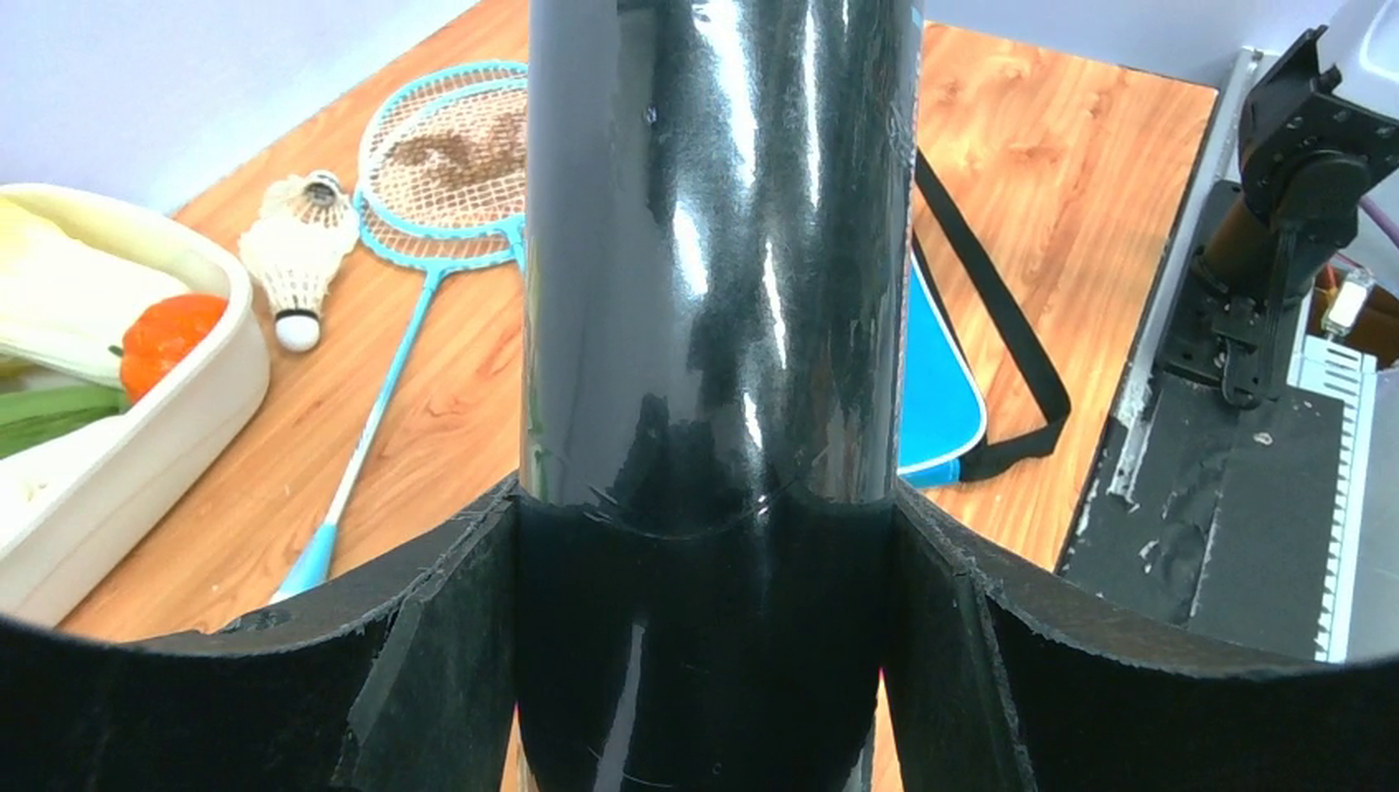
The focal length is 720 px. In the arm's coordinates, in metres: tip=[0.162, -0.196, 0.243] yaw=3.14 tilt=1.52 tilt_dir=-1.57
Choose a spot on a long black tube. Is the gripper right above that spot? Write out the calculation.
Long black tube: pixel (721, 108)
Where the gripper would land: (705, 486)
Gap right in the image ≈ 0.008 m
Gap up in the image ≈ 0.011 m
Image right, in the arm's axes = (cos(yaw), sin(yaw)) = (cos(3.14), sin(3.14)) = (-1.000, 0.002)
Image up, in the arm's axes = (-sin(yaw), cos(yaw)) = (-0.002, -1.000)
Move = gap right · image right + gap up · image up = 0.008 · (-1.000, 0.002) + 0.011 · (-0.002, -1.000) = (-0.008, -0.011) m
New position = tip + move = (0.162, -0.196) + (-0.008, -0.011) = (0.154, -0.207) m
Length of the move = √((-0.008)² + (-0.011)²) = 0.014 m
Lined up (within 0.02 m)? 0.014 < 0.02, so yes
